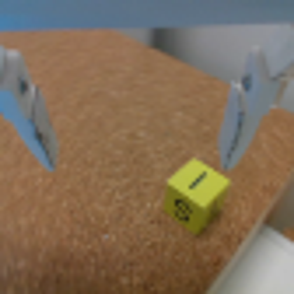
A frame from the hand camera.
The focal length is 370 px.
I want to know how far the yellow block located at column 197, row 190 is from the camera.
10.1 inches.
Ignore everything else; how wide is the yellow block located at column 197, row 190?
1.4 inches.
